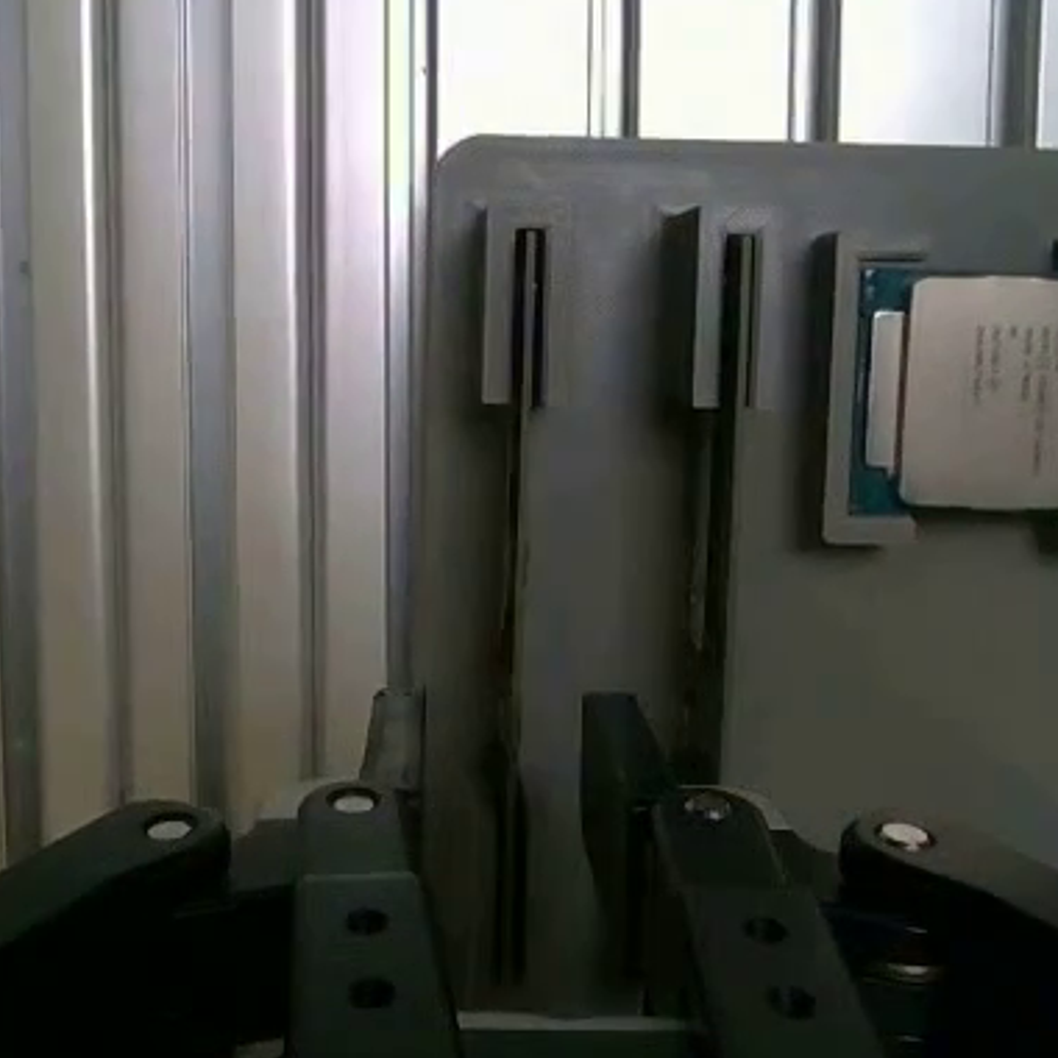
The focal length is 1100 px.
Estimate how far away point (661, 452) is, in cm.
21.2
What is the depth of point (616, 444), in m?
0.212
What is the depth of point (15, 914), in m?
0.088
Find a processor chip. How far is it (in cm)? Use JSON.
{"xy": [1006, 391], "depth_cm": 19.7}
